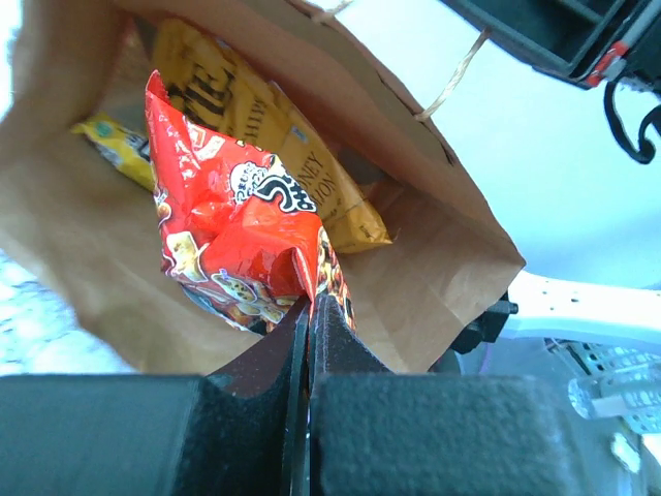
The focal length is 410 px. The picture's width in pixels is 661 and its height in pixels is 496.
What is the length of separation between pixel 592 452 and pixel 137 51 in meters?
0.838

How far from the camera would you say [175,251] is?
155 millimetres

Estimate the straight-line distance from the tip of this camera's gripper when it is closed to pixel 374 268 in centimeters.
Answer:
25.4

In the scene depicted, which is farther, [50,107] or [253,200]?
[50,107]

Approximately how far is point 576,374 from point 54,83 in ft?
2.826

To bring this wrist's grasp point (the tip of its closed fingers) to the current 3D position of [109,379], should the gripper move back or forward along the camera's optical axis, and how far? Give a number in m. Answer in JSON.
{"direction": "back", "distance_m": 0.116}

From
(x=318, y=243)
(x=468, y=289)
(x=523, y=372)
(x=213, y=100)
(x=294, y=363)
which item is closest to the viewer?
(x=294, y=363)

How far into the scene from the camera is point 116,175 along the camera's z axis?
36.4cm

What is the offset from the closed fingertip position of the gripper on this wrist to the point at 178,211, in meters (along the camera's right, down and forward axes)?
(-0.053, -0.035, 0.005)

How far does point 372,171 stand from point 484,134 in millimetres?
310

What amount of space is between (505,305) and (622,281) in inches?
15.77

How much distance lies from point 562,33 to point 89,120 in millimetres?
371

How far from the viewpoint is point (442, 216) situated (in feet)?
1.181

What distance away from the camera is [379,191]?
43.4cm

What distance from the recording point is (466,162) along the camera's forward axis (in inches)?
26.82

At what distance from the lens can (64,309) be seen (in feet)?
1.030

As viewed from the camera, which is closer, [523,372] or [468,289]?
[468,289]

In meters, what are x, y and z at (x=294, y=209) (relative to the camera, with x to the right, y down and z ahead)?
(-0.015, -0.016, 0.151)

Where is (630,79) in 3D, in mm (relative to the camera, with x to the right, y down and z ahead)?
(161, -94, 217)

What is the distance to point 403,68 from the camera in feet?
2.131

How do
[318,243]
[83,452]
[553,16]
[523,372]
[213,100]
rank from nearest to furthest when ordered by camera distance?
[83,452] → [318,243] → [553,16] → [213,100] → [523,372]

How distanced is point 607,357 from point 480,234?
1.939 ft

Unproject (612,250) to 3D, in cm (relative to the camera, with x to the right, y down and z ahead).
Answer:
(44.8, -0.5, 64.4)

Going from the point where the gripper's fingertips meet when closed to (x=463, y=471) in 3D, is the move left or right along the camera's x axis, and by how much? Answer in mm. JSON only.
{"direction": "right", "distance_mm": 16}

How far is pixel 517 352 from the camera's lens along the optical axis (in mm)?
661

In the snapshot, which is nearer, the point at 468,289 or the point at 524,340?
the point at 468,289

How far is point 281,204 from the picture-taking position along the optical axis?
0.493 feet
